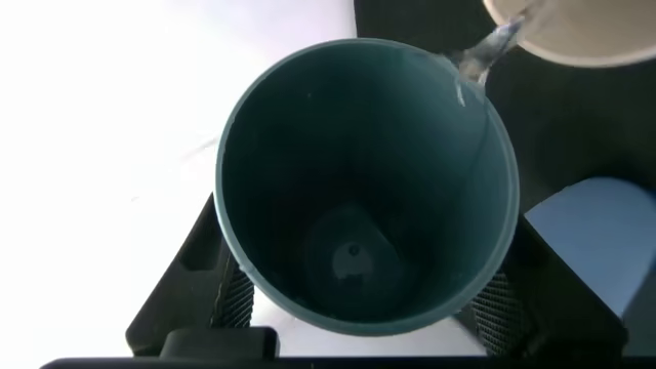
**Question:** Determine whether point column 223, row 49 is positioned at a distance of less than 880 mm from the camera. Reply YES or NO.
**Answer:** YES.

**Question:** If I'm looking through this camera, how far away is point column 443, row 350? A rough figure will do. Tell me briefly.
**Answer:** Depth: 560 mm.

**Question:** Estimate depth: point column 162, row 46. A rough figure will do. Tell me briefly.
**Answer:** I'd estimate 383 mm.

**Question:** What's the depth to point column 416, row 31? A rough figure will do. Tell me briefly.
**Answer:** 282 mm or so.

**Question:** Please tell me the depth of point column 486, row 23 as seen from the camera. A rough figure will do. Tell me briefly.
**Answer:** I'd estimate 224 mm.

